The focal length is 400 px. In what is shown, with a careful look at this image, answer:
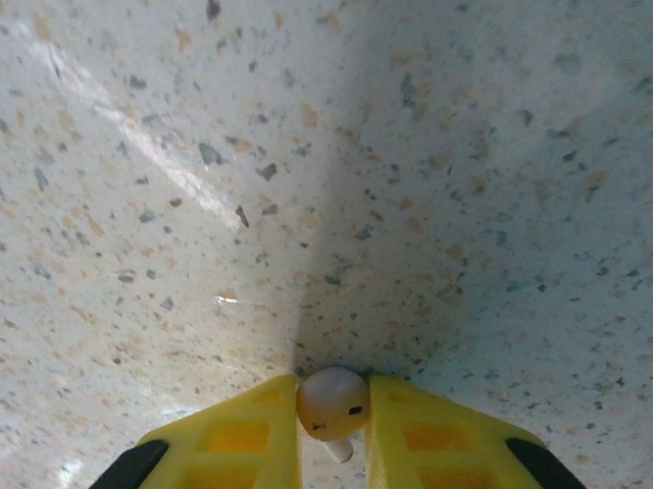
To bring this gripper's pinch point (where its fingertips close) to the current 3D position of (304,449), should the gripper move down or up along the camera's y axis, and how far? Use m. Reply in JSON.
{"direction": "down", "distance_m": 0.021}

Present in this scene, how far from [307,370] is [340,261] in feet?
0.10

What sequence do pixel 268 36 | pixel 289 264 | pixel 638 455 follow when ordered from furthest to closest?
pixel 638 455, pixel 289 264, pixel 268 36

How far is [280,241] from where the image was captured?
0.07m

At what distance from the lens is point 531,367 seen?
85mm

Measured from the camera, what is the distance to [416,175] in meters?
0.07

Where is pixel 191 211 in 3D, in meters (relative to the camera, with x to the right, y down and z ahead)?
(-0.025, -0.007, 0.072)

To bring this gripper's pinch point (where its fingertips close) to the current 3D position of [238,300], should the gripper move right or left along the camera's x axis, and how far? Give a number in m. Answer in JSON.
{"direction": "left", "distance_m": 0.020}

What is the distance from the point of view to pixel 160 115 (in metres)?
0.06

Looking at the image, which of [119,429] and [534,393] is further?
[119,429]

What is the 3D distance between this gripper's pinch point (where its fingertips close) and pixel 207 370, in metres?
0.03

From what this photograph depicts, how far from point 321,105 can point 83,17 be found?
36mm

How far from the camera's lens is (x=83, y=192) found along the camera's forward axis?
2.82 inches

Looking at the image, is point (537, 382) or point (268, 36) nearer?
point (268, 36)

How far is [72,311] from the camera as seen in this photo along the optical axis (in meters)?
0.09

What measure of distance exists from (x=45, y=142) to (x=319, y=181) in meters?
0.05

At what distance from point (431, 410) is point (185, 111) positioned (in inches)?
2.61

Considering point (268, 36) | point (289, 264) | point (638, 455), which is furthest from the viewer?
point (638, 455)

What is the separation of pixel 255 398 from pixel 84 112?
0.06 meters

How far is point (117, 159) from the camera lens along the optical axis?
0.07 meters

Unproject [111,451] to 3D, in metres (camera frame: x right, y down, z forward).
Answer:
(-0.065, 0.061, 0.118)

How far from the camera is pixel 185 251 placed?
0.08m

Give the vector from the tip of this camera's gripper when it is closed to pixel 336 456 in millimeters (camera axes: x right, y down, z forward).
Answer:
(1, 18, 7)

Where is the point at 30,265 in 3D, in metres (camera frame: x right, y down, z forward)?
(-0.062, 0.003, 0.082)

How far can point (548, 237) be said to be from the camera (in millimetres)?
68

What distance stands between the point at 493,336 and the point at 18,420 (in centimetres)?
13.1
